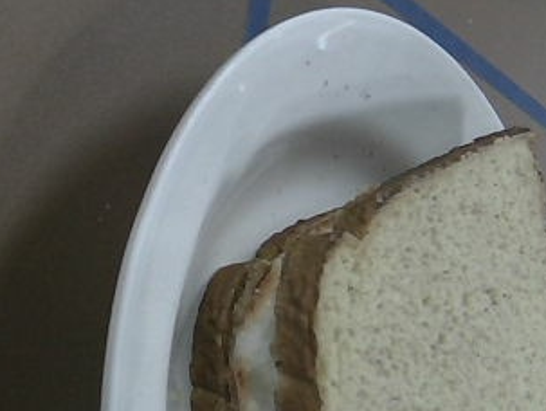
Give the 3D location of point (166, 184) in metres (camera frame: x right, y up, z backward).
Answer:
(-0.023, 0.005, -0.181)

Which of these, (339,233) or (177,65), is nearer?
(339,233)

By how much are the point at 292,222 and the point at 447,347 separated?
5.5 cm

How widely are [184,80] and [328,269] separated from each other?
77 mm

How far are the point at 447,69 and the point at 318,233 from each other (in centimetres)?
10.1

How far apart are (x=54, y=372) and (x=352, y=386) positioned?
7.2 centimetres

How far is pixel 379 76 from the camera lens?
256 millimetres

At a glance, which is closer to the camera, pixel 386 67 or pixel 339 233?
pixel 339 233

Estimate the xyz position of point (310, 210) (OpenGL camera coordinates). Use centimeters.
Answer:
(1.1, -0.1, -25.9)

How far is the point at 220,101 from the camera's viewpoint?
0.646 feet

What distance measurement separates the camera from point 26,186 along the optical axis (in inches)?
7.82

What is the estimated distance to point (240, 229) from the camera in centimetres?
23.4

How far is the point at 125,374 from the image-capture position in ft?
0.552

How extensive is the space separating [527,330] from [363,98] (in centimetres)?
8.9

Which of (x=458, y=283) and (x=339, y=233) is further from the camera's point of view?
(x=458, y=283)

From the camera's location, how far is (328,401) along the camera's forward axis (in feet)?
0.643

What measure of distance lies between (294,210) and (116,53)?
0.233ft

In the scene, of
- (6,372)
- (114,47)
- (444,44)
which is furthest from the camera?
(444,44)

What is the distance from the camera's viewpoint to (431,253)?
0.763 feet

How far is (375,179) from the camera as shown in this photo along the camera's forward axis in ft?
0.916

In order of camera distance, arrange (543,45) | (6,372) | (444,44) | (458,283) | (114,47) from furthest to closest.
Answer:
(543,45) → (444,44) → (458,283) → (114,47) → (6,372)

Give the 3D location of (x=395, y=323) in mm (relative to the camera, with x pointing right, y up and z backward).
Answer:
(31, -30, -218)

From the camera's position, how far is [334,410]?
0.197m
